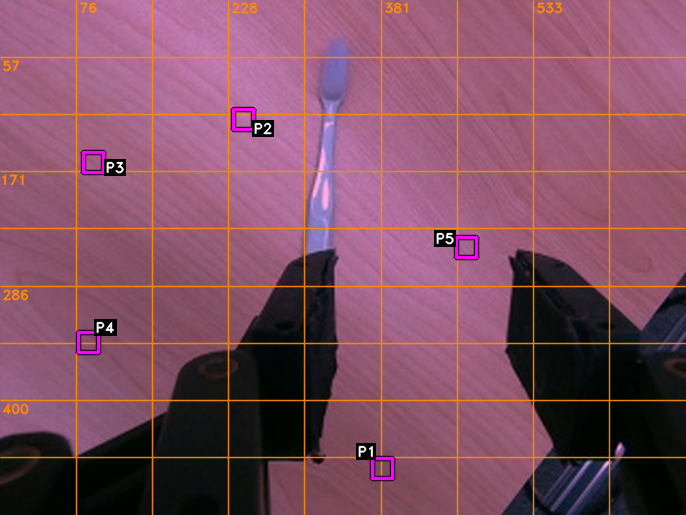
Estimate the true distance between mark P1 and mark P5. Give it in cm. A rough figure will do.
13
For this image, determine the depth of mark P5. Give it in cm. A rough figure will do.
25
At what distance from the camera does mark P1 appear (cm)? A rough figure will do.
25
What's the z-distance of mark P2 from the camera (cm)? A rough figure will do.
23
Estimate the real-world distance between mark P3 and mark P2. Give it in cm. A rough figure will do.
7
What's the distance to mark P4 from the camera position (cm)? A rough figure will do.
23
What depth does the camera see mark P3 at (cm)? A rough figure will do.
22
